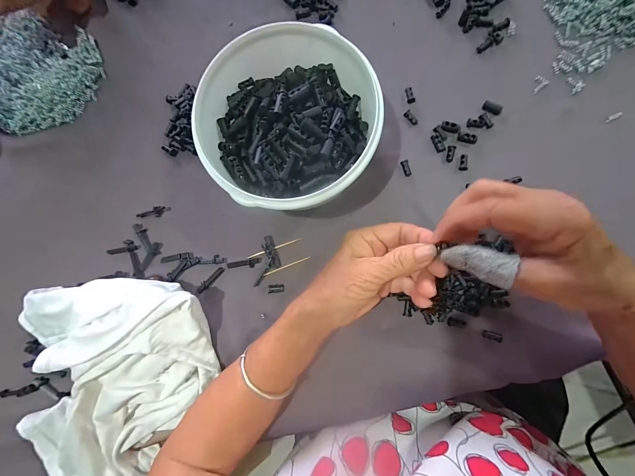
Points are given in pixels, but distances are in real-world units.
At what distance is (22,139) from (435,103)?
1.591ft

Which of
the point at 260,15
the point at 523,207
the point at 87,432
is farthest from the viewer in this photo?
the point at 260,15

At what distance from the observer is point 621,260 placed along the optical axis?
6.48 inches

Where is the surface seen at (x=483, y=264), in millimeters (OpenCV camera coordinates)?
(112, 18, 184)

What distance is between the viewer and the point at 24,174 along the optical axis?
13.39 inches

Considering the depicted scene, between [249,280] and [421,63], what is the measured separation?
0.30 m

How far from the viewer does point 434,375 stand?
0.882 ft

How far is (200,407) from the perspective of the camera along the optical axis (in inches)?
9.58

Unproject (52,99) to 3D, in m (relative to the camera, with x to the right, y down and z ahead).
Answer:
(-0.306, -0.160, 0.315)

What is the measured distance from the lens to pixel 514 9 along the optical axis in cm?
29.4

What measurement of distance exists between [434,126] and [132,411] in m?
0.43

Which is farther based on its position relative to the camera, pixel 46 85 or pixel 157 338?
pixel 46 85

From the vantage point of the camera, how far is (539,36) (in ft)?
0.95

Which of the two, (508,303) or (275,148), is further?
(508,303)

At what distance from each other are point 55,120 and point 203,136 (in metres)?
0.23

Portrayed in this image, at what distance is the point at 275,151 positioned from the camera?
241 mm

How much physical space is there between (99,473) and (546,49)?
24.85 inches

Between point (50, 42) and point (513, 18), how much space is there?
538 mm

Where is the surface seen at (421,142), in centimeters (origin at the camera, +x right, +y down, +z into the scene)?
(11.3, -10.3, 29.5)

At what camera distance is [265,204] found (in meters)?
0.23

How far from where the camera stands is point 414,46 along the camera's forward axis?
0.30m

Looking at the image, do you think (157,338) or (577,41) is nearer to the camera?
(157,338)

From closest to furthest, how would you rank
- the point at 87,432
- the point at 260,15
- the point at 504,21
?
the point at 87,432
the point at 504,21
the point at 260,15
